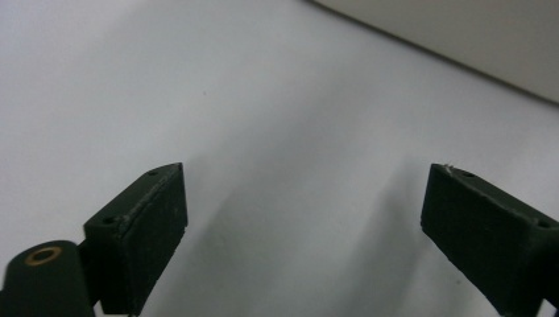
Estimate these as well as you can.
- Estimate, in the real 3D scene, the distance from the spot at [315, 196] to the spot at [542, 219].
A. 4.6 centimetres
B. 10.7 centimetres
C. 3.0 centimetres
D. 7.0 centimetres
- D.
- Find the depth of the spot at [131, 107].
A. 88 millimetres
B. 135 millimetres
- B.
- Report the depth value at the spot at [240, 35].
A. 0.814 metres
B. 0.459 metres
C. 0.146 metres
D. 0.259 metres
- C.
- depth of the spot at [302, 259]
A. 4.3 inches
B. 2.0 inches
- A.
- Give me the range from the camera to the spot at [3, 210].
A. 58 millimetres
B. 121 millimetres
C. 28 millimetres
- B.
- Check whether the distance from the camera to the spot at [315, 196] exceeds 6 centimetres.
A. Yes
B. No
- A.
